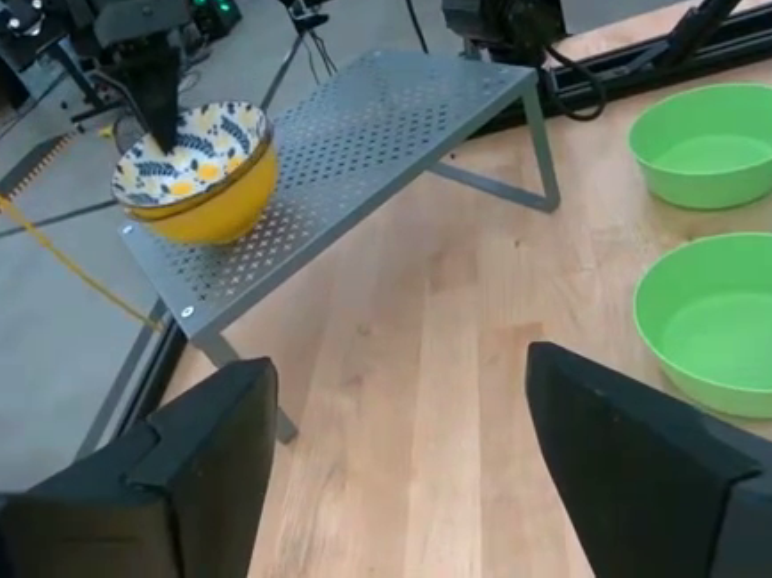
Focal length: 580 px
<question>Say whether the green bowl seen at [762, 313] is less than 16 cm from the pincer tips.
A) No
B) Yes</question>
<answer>A</answer>
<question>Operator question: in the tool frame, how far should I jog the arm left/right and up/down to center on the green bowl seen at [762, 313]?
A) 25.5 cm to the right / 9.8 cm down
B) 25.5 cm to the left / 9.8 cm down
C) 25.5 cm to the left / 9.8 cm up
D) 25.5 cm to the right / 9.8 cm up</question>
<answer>A</answer>
